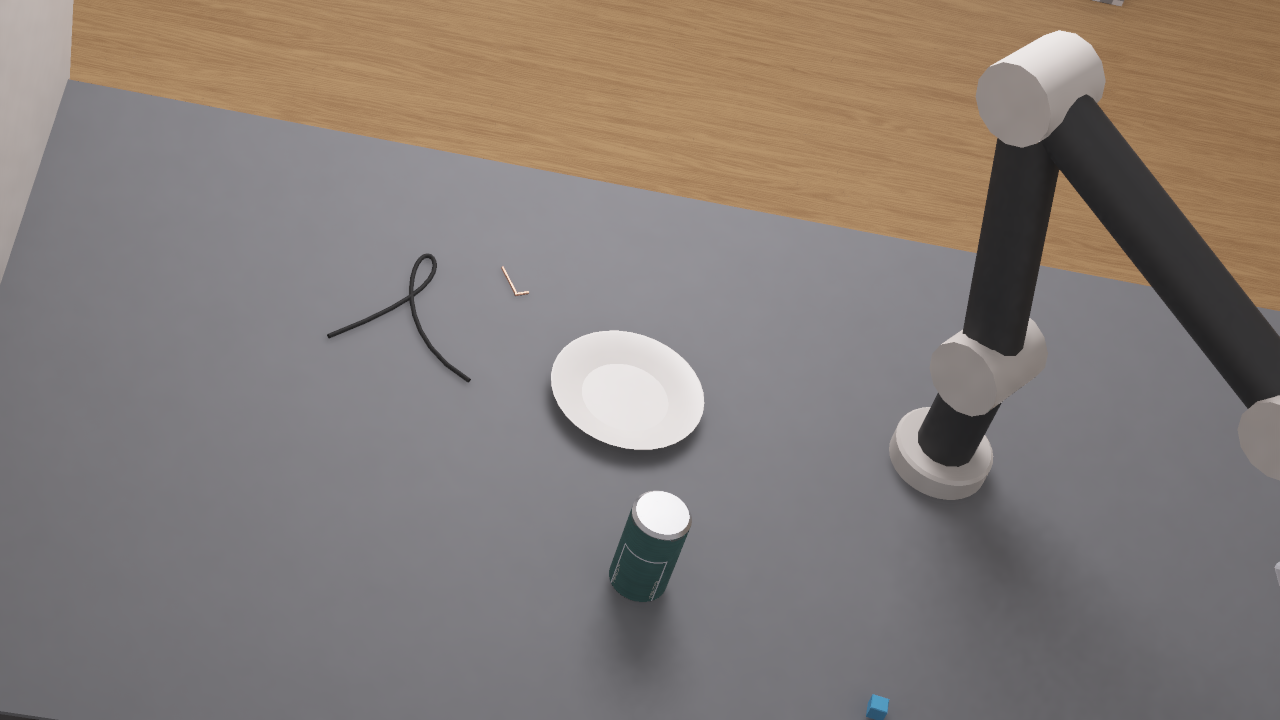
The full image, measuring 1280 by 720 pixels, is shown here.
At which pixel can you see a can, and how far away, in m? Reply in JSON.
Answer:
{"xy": [650, 546], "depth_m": 2.266}

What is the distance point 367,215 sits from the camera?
104.21 inches

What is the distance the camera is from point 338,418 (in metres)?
2.419

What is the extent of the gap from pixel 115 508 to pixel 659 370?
0.672 meters

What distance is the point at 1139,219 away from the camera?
2.212 m

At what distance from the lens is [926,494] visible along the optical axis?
2.542m

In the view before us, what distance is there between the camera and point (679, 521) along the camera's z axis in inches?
89.44

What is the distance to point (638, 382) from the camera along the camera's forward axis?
2557 millimetres

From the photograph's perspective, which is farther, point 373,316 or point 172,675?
point 373,316

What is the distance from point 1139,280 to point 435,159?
189.4 centimetres

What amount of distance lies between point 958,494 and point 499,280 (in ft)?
2.015

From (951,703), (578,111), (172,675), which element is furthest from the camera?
(578,111)

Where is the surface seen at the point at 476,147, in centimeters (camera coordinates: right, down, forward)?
(-30.5, -39.7, 399.0)

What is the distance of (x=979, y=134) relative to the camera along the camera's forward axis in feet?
14.325

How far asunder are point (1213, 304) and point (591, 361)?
739mm

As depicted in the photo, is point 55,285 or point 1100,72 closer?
point 1100,72

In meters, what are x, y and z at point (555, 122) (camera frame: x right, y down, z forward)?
(-0.162, -0.455, 4.089)

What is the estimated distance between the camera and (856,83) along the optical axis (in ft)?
14.391
